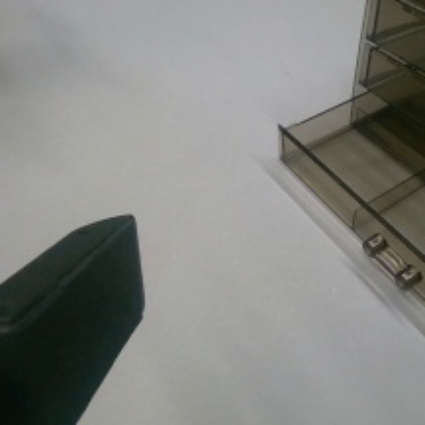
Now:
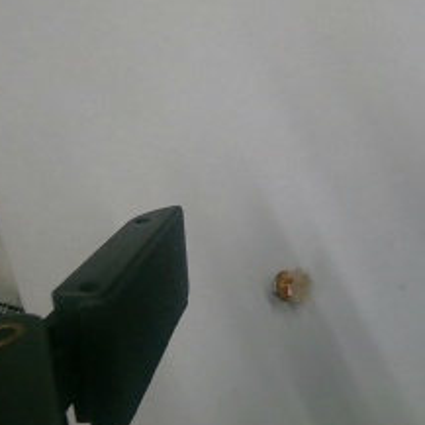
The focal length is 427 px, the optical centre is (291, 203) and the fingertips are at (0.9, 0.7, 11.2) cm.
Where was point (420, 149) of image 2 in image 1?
[335, 358]
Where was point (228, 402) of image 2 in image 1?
out of view
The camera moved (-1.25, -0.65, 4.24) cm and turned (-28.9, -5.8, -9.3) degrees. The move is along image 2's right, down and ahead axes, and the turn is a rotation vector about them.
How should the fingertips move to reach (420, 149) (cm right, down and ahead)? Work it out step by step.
Same point in image 1: (335, 358)
Lens distortion: small
With the camera's turn undone = (335, 358) rotated by (28.9, 5.8, 9.3) degrees = (369, 145)
Disparity in x = 369 - 420 = -51 px
Pixels from centre = 369 - 291 = 78 px
Depth = (focal length · move right - pixels from centre · move ahead) / disparity = (427 · (-1.25) - 78 · 4.24) / (-51) = (-533.75 - 330.72) / (-51) = -864.47 / (-51) = 17.0 cm
Right of the camera = (x - centre x) · depth / focal length = (420 - 291) · 17.0 / 427 = 5.1 cm
Down from the camera = (y - centre y) · depth / focal length = (149 - 203) · 17.0 / 427 = -2.1 cm
From the fingertips = (right, down, depth) - fingertips = (5.1, -2.1, 17.0) - (0.9, 0.7, 11.2) = (4.2, -2.8, 5.8) cm
Between the fingers? no
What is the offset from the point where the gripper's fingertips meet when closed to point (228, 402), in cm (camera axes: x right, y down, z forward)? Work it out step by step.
Same point in image 1: out of view, so can't triangulate
Depth by eye ≈ 14.5 cm
Right of the camera = (x - centre x) · depth / focal length = (228 - 291) · 14.5 / 427 = -2.1 cm
Down from the camera = (y - centre y) · depth / focal length = (402 - 203) · 14.5 / 427 = 6.8 cm
From the fingertips = (right, down, depth) - fingertips = (-2.1, 6.8, 14.5) - (0.9, 0.7, 11.2) = (-3.0, 6.1, 3.3) cm
Between the fingers? no
